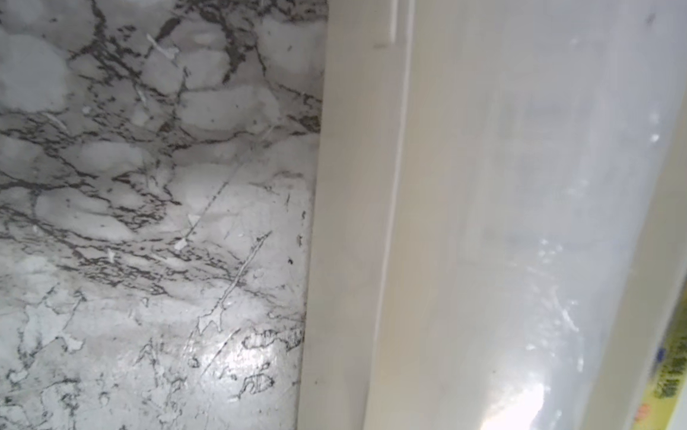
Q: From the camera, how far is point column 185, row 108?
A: 12.7 cm
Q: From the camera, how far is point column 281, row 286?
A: 15.1 cm
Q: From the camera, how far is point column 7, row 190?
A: 11.4 cm
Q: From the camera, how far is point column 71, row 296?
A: 12.8 cm
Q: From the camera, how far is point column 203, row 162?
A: 13.2 cm
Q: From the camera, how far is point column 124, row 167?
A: 12.5 cm
